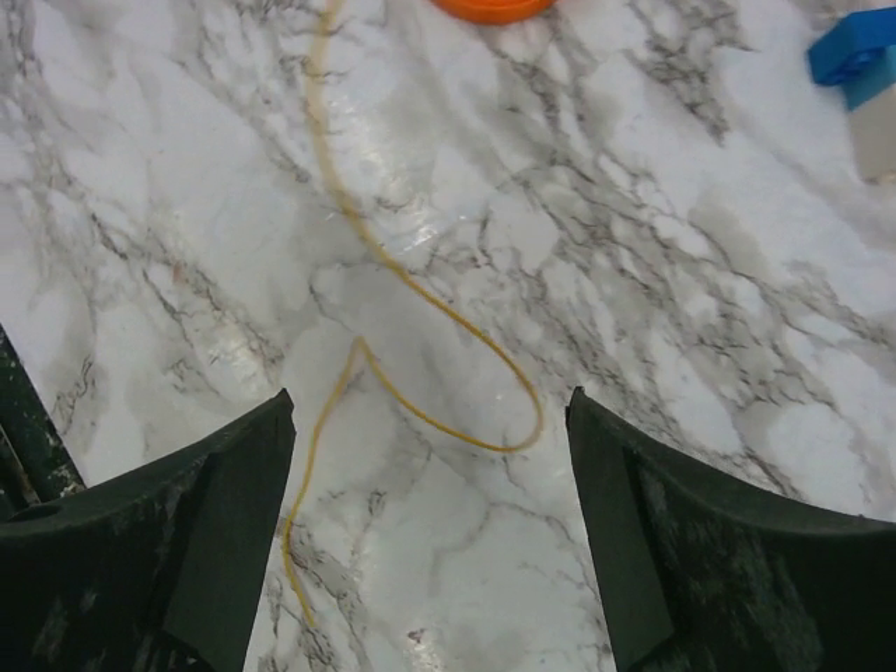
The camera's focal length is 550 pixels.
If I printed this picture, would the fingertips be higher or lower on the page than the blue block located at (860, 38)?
lower

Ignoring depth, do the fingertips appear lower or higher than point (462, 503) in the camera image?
higher

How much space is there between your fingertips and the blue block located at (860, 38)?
approximately 29.1cm

